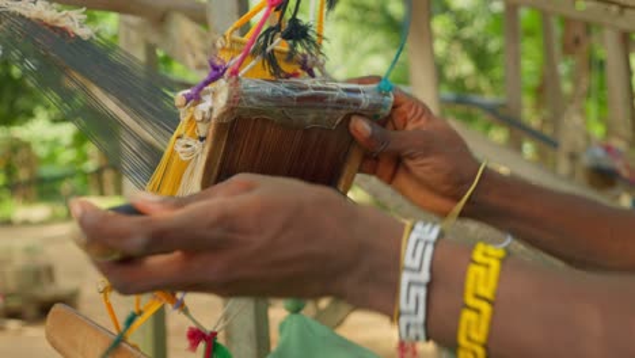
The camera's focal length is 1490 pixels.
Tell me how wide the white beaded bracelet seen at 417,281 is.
1.5 cm
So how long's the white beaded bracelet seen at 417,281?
6.4 cm
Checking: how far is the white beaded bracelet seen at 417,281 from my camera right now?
80.0 cm
